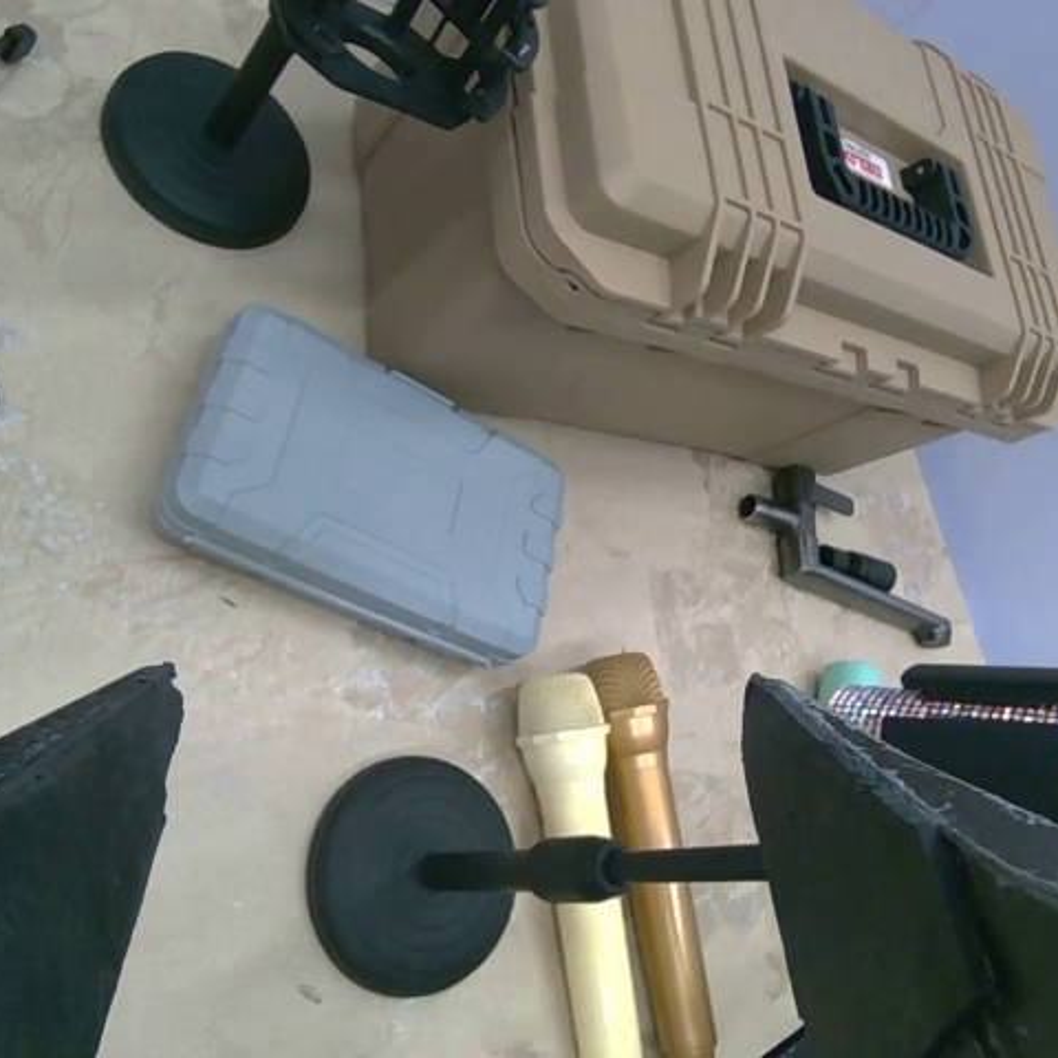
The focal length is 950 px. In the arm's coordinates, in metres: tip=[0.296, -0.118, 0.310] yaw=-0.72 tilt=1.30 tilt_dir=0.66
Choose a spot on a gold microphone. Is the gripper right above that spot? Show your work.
Gold microphone: at (624, 677)
Going straight down, the gripper lands at: (65, 841)
Error right in the image ≈ 0.264 m
Error up in the image ≈ 0.097 m
Image right, in the arm's axes = (cos(yaw), sin(yaw)) = (cos(-0.72), sin(-0.72)) = (0.752, -0.659)
Image up, in the arm's axes = (-sin(yaw), cos(yaw)) = (0.659, 0.752)
Move = error right × image right + error up × image up = 0.264 × (0.752, -0.659) + 0.097 × (0.659, 0.752) = (0.262, -0.101) m
Goal = tip + move = (0.296, -0.118) + (0.262, -0.101) = (0.558, -0.219) m
Distance to move = √(0.262² + (-0.101)²) = 0.281 m
Lined up (within 0.02 m)? 0.281 ≥ 0.02, so no
